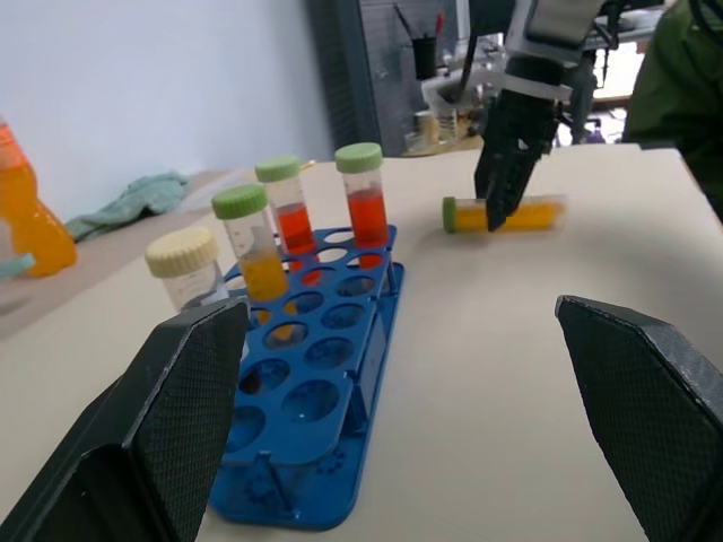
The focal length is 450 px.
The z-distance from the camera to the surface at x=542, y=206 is 42.4 cm.
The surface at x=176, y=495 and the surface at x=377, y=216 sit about 29.1 cm from each other.
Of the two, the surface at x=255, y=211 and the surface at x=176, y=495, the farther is the surface at x=255, y=211.
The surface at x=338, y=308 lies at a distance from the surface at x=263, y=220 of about 7.4 cm.
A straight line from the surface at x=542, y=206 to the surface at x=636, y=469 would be 38.4 cm long.
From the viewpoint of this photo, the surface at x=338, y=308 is 28.2 cm away.
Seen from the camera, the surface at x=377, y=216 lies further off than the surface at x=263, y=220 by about 5.8 cm.
